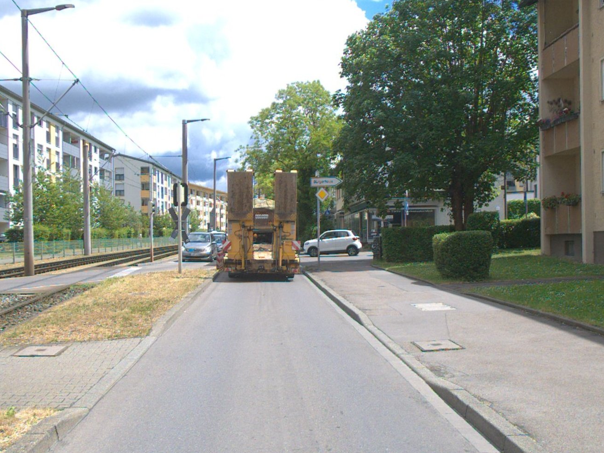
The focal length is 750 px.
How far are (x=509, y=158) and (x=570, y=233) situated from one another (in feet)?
18.5

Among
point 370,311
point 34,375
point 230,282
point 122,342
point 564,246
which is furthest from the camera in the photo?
point 564,246

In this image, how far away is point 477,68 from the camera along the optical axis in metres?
30.3

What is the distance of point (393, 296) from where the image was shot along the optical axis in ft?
54.2

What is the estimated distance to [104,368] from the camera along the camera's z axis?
8.39 metres

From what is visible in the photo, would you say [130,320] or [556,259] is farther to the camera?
[556,259]

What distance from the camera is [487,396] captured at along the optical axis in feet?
22.5

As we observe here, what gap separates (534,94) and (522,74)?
1.86 meters

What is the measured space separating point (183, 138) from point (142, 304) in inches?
1670

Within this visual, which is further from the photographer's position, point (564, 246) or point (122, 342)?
point (564, 246)

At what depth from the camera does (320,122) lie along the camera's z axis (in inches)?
2144

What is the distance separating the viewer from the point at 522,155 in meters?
32.4

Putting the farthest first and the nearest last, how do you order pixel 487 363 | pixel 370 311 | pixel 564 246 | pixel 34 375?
pixel 564 246 > pixel 370 311 > pixel 487 363 > pixel 34 375

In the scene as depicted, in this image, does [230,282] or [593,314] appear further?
[230,282]

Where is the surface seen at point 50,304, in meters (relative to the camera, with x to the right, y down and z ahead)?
(-5.51, 1.62, 16.16)

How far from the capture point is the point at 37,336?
1043 cm

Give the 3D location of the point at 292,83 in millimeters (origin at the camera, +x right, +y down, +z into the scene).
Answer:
(-735, -10638, 58520)

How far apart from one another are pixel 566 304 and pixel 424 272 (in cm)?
999

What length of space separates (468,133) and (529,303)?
62.8 ft

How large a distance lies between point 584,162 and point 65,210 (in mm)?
44376

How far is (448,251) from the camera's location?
20460mm

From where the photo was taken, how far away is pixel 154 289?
755 inches

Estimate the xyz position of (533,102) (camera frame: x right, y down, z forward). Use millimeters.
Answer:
(9729, -4965, 31969)
